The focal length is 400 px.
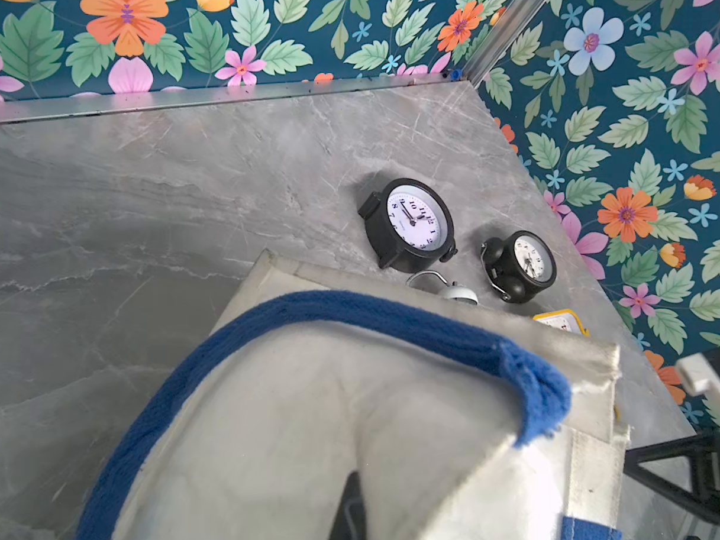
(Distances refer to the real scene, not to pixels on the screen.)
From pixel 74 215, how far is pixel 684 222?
2.505 feet

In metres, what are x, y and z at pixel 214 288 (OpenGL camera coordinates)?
(-0.135, -0.016, -0.376)

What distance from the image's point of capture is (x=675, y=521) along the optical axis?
1.634 ft

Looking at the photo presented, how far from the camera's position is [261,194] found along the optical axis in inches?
17.31

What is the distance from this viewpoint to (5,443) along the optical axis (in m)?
0.277

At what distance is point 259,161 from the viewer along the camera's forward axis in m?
0.455

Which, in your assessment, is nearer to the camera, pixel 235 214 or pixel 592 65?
pixel 235 214

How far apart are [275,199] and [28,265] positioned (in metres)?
0.217

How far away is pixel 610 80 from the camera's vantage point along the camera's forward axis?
58.7 centimetres

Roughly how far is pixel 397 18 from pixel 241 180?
31.5 cm

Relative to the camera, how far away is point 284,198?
44.9 centimetres

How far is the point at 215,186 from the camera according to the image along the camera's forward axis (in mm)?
420

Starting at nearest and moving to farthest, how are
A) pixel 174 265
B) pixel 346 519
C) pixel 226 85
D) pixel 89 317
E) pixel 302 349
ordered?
pixel 346 519, pixel 302 349, pixel 89 317, pixel 174 265, pixel 226 85

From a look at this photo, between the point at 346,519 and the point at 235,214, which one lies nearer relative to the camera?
the point at 346,519

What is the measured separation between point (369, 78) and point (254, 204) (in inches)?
12.10

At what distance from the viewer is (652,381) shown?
0.593 metres

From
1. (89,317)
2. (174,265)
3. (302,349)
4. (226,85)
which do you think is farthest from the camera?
(226,85)

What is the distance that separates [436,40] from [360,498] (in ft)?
2.237

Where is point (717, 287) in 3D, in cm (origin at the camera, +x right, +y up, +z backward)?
(53.2, -2.3, -55.8)

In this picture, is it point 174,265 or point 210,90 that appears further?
point 210,90

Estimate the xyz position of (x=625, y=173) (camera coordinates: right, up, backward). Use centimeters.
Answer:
(42.6, 14.5, -61.0)

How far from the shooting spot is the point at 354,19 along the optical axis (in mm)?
507

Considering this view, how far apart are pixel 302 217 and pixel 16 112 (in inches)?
10.53
